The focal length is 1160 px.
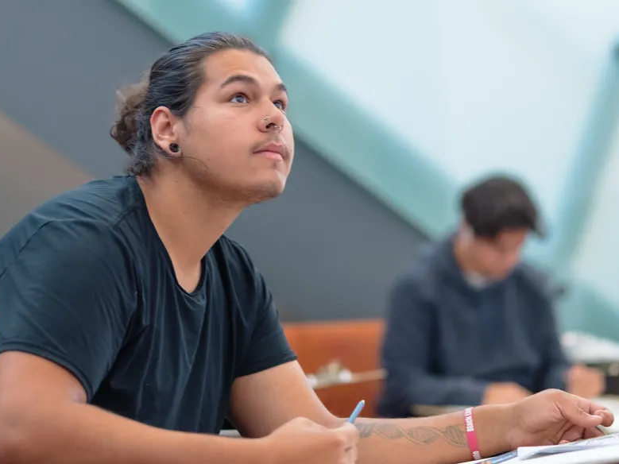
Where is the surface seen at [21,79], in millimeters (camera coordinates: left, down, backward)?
(691, -367, -2854)

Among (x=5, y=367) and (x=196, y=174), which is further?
(x=196, y=174)

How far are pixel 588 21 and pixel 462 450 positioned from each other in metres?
2.62

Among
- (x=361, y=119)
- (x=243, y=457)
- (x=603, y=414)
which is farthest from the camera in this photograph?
(x=361, y=119)

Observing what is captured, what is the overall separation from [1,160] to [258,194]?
9.01 ft

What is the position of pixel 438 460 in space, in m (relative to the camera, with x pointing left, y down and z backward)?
(-0.15, 0.26, -1.34)

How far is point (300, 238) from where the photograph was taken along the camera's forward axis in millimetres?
3320

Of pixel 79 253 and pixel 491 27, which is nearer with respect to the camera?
pixel 79 253

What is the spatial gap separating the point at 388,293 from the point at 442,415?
2195 mm

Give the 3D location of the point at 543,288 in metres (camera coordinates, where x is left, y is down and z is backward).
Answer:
(-0.60, 0.14, -2.93)

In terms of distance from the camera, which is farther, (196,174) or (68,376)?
(196,174)

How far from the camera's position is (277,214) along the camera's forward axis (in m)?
3.25

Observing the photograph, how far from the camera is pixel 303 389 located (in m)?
1.44

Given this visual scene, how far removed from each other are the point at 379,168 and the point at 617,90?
105 centimetres

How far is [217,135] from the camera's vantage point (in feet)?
4.22

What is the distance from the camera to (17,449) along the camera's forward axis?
41.2 inches

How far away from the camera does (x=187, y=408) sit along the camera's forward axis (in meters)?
1.33

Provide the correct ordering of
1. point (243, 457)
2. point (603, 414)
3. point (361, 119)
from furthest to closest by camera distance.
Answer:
point (361, 119)
point (603, 414)
point (243, 457)

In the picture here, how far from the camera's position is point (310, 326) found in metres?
3.07

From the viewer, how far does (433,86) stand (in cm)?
337

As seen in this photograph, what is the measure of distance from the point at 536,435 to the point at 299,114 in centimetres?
191

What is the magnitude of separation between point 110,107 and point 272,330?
1595 millimetres

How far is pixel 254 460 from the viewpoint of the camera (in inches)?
40.4
